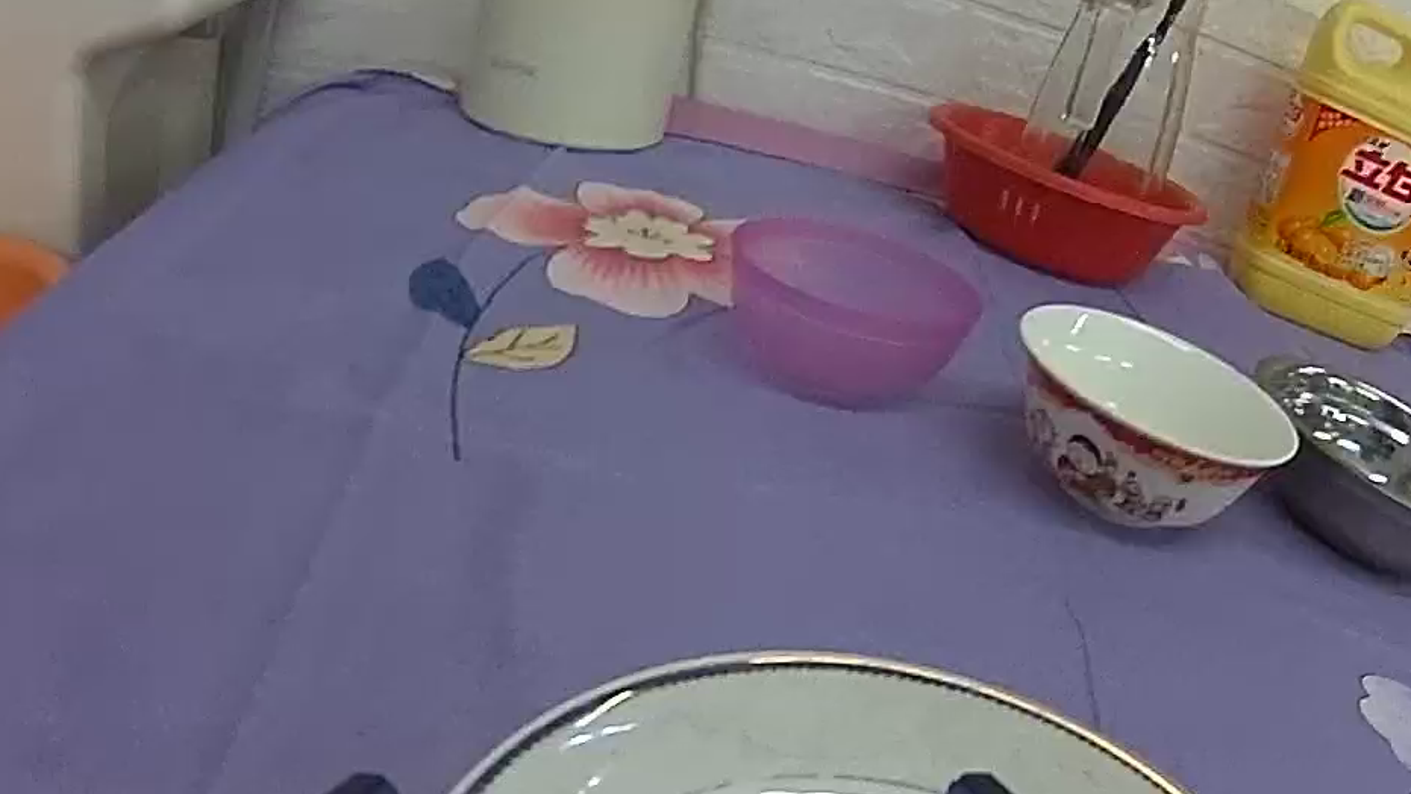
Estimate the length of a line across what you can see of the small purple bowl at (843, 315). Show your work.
Real size ~ 8.4 cm
Edge pixels: (733, 289), (958, 345)
Size in pixels = sqrt((958 - 733)**2 + (345 - 289)**2) = 232 px
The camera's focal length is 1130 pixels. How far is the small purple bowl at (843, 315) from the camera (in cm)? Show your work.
Distance = focal length * real size / size in pixels = 1130 * 8.4 / 232 = 40.9 cm
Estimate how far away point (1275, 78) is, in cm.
72.6
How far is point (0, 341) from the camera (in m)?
0.318
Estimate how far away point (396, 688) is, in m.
0.247
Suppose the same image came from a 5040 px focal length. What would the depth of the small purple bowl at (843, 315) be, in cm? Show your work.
Distance = focal length * real size / size in pixels = 5040 * 8.4 / 232 = 182.5 cm
